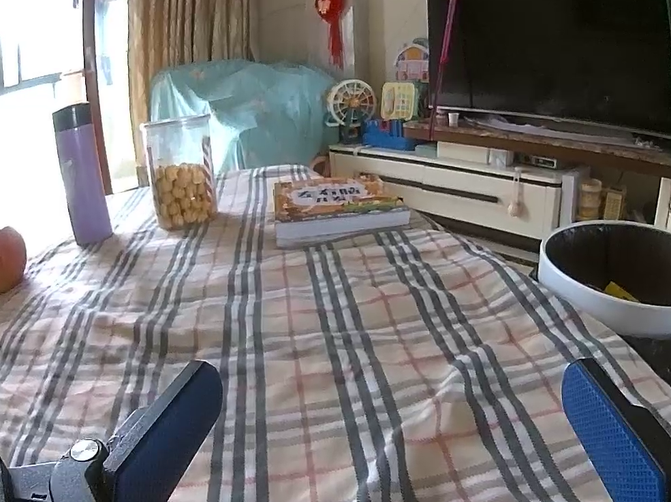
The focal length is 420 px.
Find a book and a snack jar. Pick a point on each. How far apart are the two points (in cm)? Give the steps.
Book: pixel (326, 209), depth ~ 50.8 cm
Snack jar: pixel (178, 144), depth ~ 50.4 cm
Gap across the image ~ 22.5 cm
Depth gap = 50.8 - 50.4 = 0.4 cm
Total distance = sqrt(gap across the image**2 + depth gap**2) = sqrt(22.5**2 + 0.4**2) = 22.5 cm
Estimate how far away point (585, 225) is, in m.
0.437
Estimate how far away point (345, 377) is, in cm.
26.5
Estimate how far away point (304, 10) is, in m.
2.373
